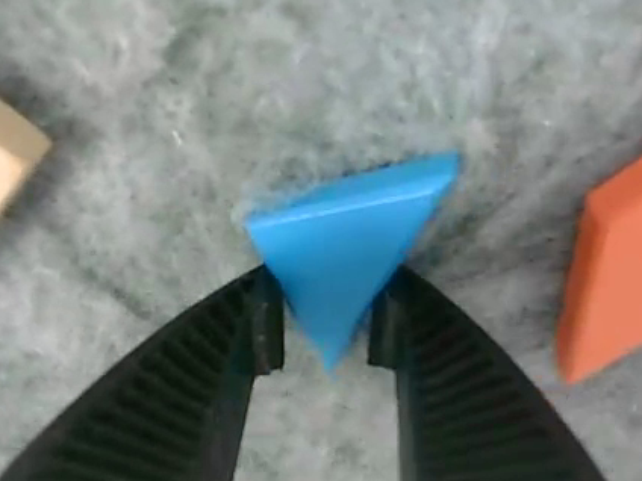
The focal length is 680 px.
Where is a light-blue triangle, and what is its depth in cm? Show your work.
Position in the image: (335, 242)
Opposite edges: (296, 200), (398, 265)
Size in the image = sqrt((398 - 296)**2 + (265 - 200)**2) = 121 px
Actual size ~ 1.9 cm
Depth = focal length * actual size / size in the image = 680 * 1.9 / 121 = 10.7 cm
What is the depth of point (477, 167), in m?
0.102
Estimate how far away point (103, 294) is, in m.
0.123
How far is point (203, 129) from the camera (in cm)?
10.4
